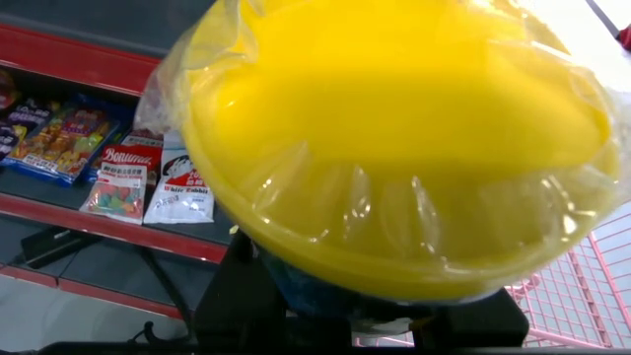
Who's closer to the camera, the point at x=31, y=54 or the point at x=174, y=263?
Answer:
point at x=31, y=54
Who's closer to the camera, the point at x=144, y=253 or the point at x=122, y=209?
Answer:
point at x=122, y=209
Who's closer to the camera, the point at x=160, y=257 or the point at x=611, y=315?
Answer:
point at x=611, y=315
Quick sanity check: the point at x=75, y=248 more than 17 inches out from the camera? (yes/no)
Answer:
yes
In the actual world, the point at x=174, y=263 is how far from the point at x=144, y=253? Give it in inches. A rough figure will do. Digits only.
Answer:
4
